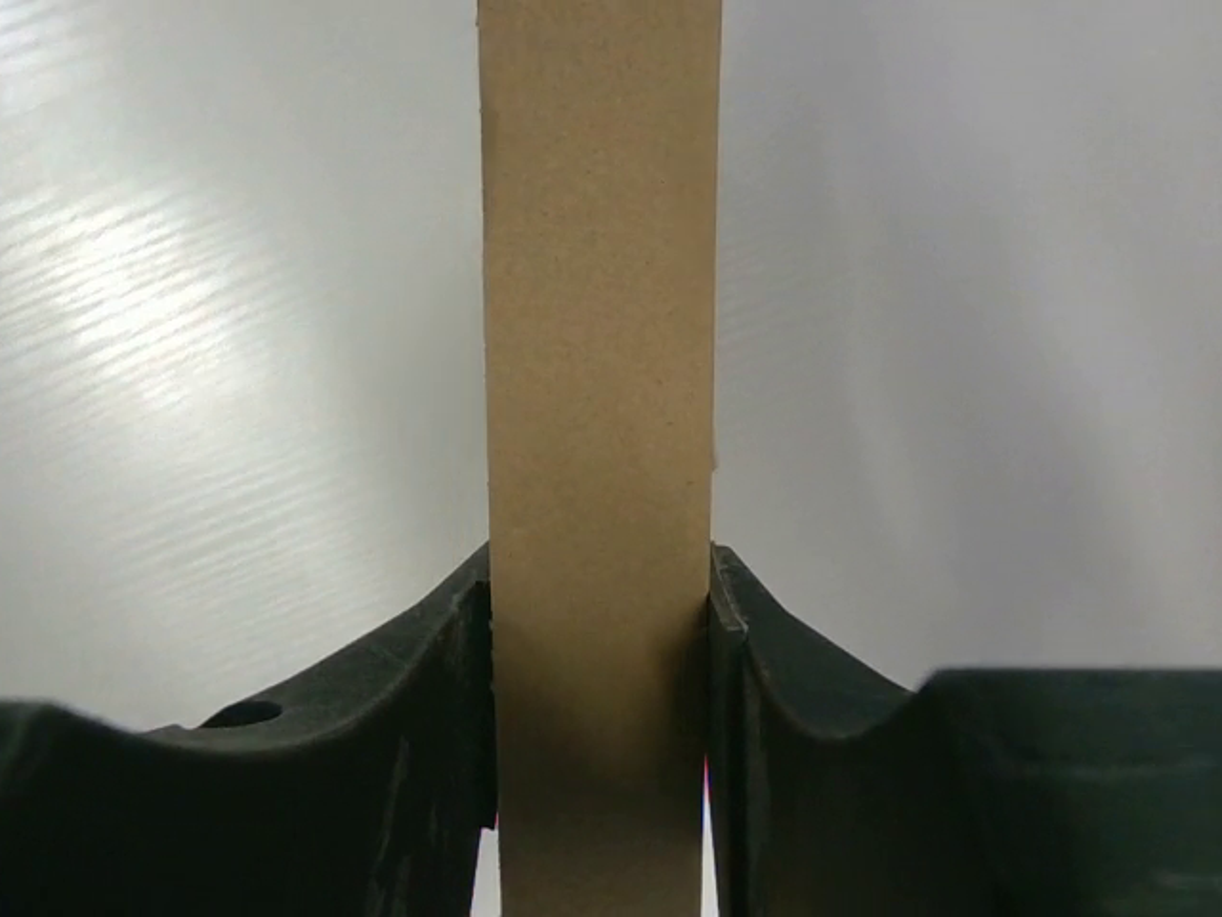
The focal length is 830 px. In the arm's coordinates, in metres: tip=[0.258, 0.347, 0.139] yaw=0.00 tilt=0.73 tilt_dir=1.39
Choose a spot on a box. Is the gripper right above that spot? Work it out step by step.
Box: pixel (598, 383)
Going straight down, the gripper lands at: (611, 558)
Gap right in the picture ≈ -0.006 m
Gap up in the picture ≈ 0.034 m
Picture right, in the arm's axes = (cos(yaw), sin(yaw)) = (cos(0.00), sin(0.00)) = (1.000, 0.000)
Picture up, in the arm's axes = (-sin(yaw), cos(yaw)) = (0.000, 1.000)
Move = gap right × picture right + gap up × picture up = -0.006 × (1.000, 0.000) + 0.034 × (0.000, 1.000) = (-0.006, 0.034) m
Target = tip + move = (0.258, 0.347) + (-0.006, 0.034) = (0.252, 0.381) m
Distance to move = √((-0.006)² + 0.034²) = 0.035 m
Lined up (within 0.02 m)? 0.035 ≥ 0.02, so no
